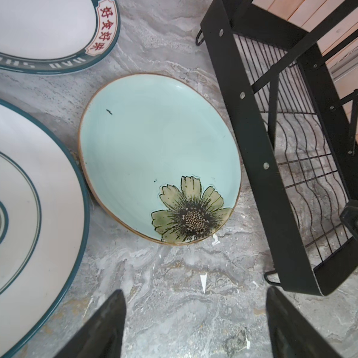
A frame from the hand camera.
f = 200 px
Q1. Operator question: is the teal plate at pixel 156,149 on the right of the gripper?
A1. no

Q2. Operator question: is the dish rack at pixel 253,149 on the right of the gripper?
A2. yes

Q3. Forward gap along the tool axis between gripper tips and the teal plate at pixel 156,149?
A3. 17.9 cm

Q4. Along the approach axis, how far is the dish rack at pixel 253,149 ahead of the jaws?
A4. 20.0 cm

